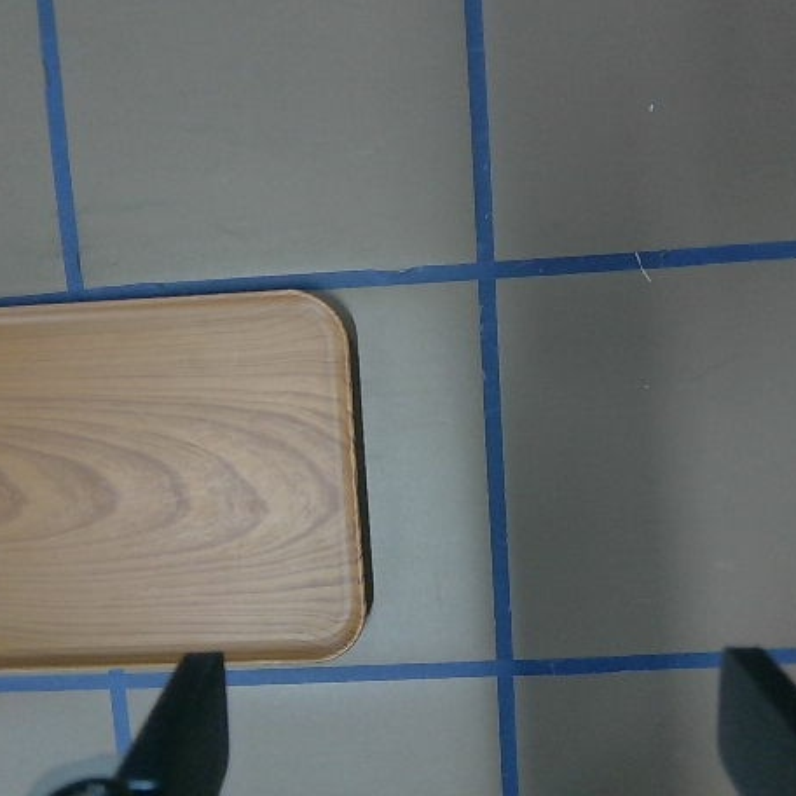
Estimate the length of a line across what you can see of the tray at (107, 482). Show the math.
True span: about 22.5 cm
Edges: (92, 304), (113, 663)
Apparent span = sqrt((113 - 92)^2 + (663 - 304)^2) = 360 px
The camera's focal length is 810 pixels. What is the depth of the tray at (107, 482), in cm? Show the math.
Distance from the camera = focal length * true span / apparent span = 810 * 22.5 / 360 = 50.6 cm
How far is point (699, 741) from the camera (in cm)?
49.6
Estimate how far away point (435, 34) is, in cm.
45.6
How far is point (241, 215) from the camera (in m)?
0.474
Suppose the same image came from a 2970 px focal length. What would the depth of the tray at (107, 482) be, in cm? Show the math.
Distance from the camera = focal length * true span / apparent span = 2970 * 22.5 / 360 = 185.6 cm
